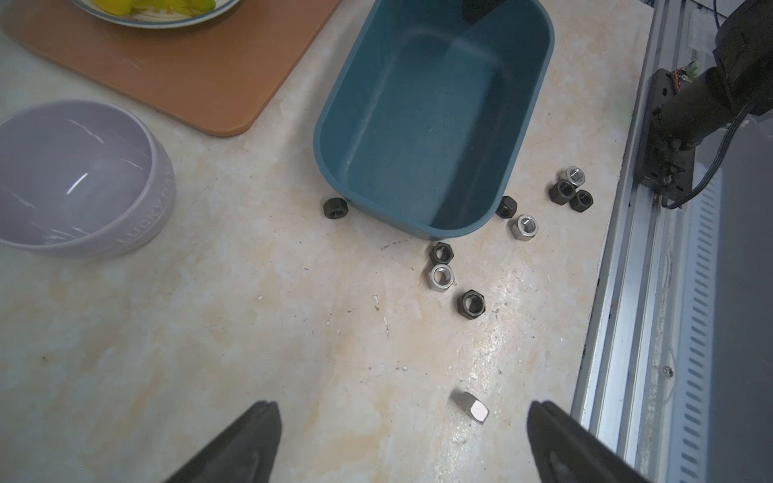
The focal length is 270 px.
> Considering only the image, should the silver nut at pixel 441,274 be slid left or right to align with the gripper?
left
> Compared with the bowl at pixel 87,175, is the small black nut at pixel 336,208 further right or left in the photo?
right
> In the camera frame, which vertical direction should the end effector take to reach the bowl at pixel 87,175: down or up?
up
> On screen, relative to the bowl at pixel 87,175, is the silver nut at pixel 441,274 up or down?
down
